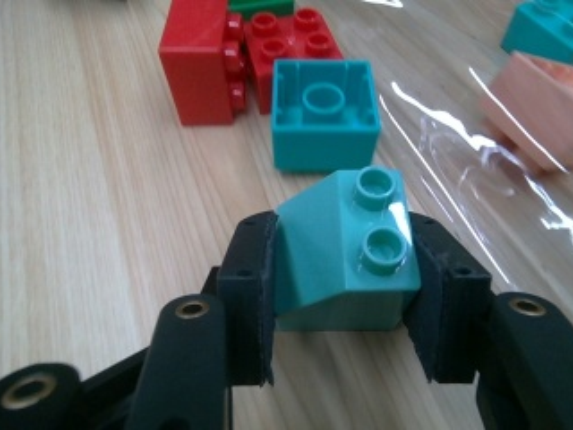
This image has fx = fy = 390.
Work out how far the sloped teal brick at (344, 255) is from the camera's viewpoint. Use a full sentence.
The sloped teal brick at (344, 255) is at a depth of 0.074 metres.

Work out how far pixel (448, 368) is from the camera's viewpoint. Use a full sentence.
Pixel (448, 368) is at a depth of 0.069 metres.

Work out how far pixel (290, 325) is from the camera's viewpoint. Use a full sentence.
Pixel (290, 325) is at a depth of 0.100 metres.

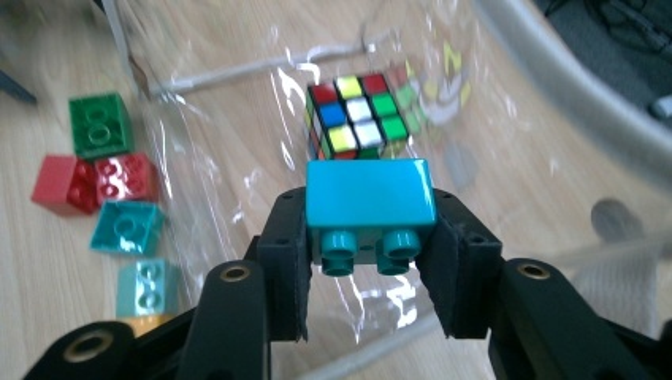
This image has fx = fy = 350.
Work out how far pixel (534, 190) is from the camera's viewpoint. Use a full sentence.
Pixel (534, 190) is at a depth of 0.299 metres.

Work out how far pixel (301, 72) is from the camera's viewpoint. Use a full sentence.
Pixel (301, 72) is at a depth of 0.302 metres.

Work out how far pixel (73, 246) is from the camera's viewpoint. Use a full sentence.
Pixel (73, 246) is at a depth of 0.225 metres.

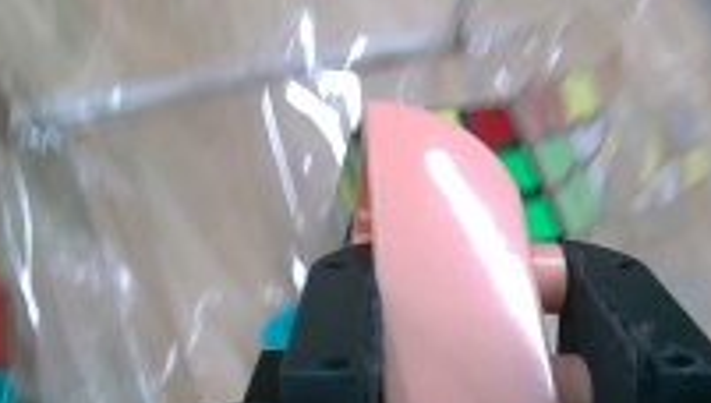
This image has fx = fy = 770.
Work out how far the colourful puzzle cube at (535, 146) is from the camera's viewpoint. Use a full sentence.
The colourful puzzle cube at (535, 146) is at a depth of 0.253 metres.

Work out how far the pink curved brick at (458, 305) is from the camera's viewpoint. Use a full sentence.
The pink curved brick at (458, 305) is at a depth of 0.093 metres.

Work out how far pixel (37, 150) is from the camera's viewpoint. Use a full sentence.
Pixel (37, 150) is at a depth of 0.289 metres.

